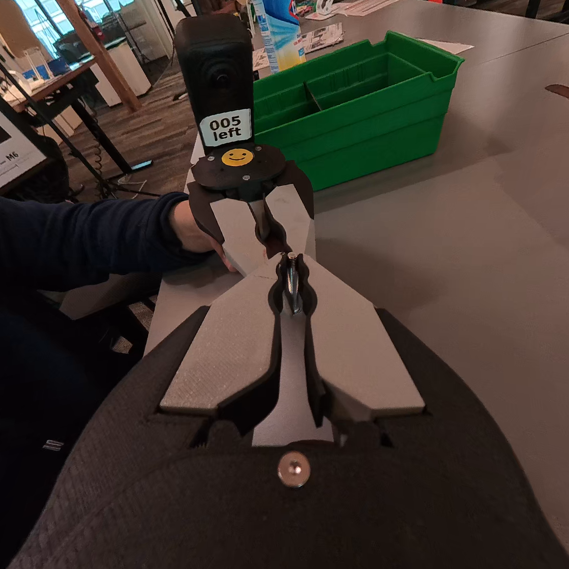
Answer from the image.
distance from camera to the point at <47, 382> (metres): 0.292
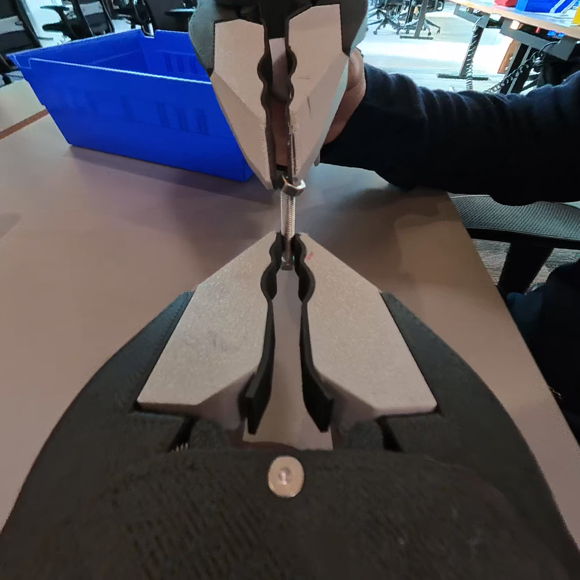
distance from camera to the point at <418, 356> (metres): 0.077
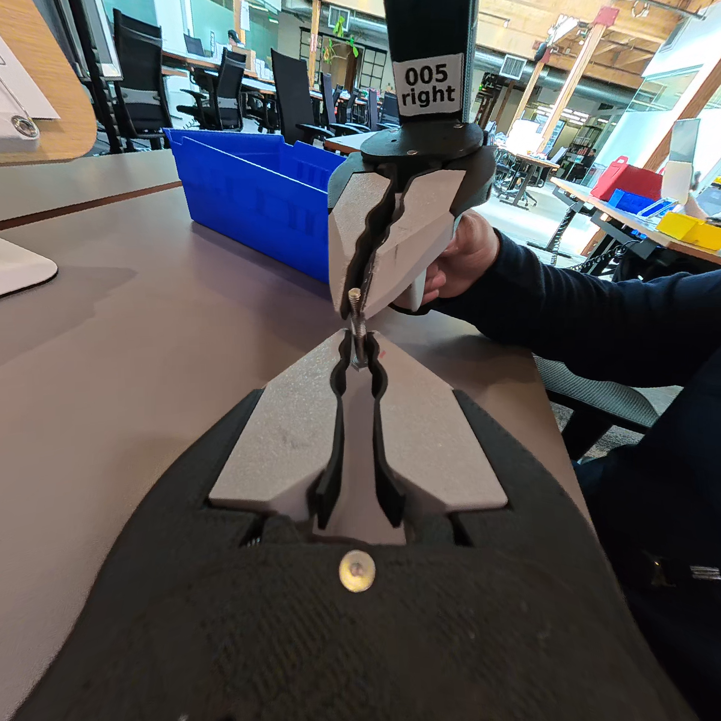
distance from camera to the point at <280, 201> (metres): 0.333
